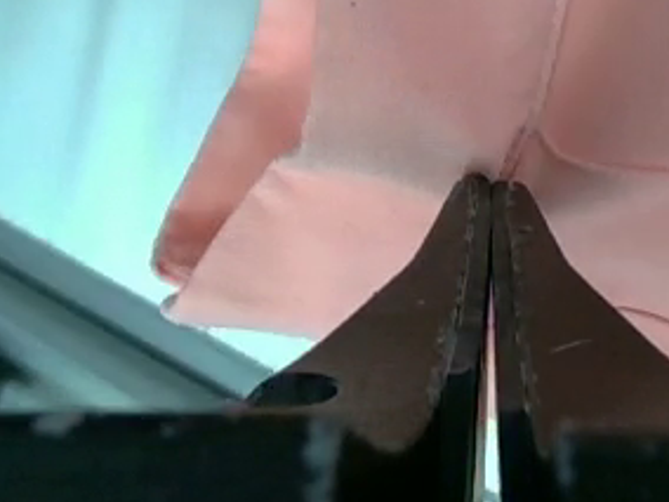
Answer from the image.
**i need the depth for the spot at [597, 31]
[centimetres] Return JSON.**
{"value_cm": 16.9}

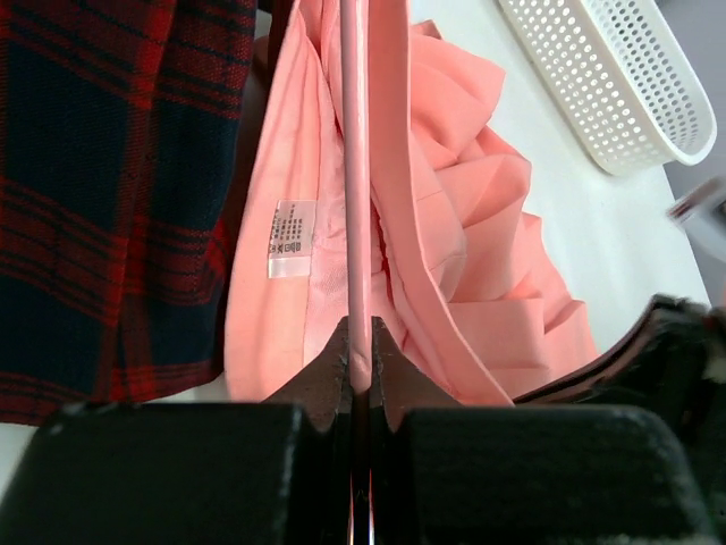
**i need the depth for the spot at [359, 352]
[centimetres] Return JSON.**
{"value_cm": 10.0}

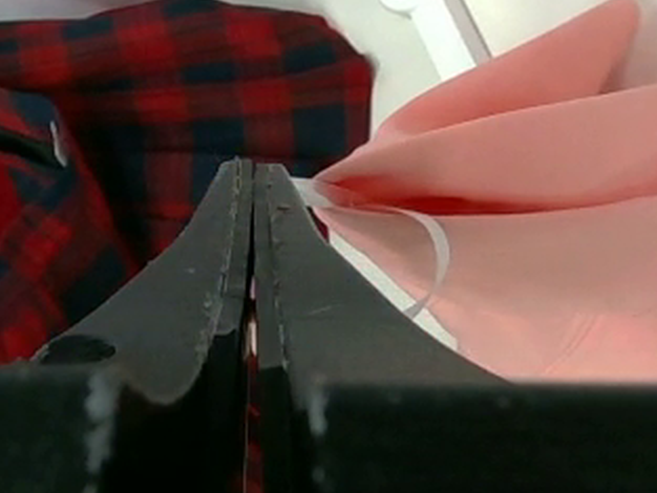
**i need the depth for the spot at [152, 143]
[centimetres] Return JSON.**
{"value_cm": 77.9}

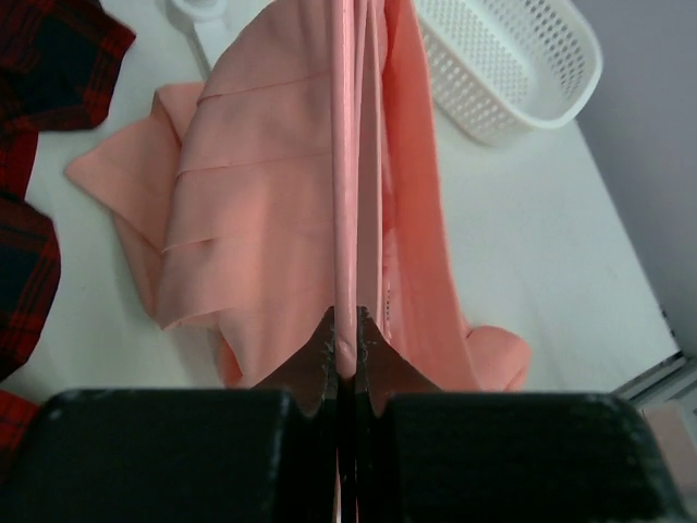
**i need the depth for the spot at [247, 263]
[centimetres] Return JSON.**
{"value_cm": 28.0}

